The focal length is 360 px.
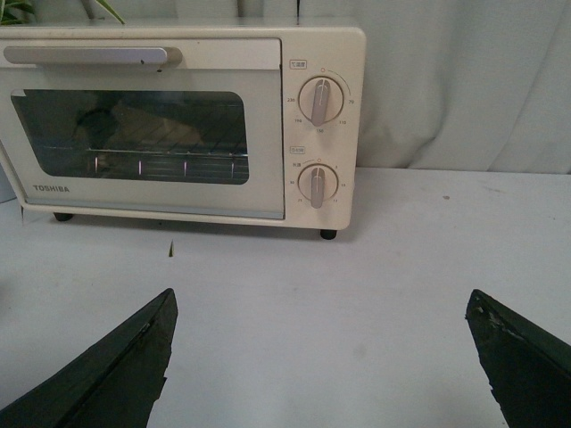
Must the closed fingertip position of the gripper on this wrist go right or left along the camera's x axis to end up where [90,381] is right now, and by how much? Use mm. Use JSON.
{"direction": "left", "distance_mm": 44}

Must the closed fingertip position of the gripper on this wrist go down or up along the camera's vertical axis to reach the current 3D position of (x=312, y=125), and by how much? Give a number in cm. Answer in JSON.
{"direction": "up", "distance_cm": 10.0}

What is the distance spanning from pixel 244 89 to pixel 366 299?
0.673 feet

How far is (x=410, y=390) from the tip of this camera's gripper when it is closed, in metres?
0.181

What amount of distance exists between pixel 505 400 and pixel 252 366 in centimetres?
19.6

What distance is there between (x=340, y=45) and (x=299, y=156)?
94 mm

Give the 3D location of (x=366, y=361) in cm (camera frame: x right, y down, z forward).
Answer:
(5.8, 10.4, 25.5)

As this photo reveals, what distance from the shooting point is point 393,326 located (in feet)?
0.927

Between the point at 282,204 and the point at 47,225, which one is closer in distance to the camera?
the point at 282,204

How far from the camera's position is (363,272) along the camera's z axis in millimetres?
340

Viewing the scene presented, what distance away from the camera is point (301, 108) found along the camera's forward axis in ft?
0.952

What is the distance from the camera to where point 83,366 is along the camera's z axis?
0.068m

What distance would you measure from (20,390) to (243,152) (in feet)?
0.794

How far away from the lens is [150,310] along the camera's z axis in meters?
0.086

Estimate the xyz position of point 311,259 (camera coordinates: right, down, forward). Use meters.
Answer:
(0.026, 0.041, 0.358)

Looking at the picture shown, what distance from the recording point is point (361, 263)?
0.351 m

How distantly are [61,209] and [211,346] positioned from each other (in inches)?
9.67

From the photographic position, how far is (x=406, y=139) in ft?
1.682

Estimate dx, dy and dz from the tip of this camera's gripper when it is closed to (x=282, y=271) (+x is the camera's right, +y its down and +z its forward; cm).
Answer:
(-1.1, 2.9, 24.2)

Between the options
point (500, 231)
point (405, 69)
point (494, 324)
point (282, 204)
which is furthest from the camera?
point (405, 69)

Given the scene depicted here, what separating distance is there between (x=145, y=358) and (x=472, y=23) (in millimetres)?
503

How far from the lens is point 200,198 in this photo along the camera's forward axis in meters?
0.354

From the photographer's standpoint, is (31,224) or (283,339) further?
(31,224)

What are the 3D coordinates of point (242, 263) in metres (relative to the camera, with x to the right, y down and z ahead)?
(-0.044, 0.045, 0.353)

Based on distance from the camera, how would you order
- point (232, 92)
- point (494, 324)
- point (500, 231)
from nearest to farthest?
point (494, 324), point (232, 92), point (500, 231)

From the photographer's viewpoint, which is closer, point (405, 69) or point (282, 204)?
point (282, 204)

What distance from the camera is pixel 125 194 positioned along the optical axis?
0.366 metres
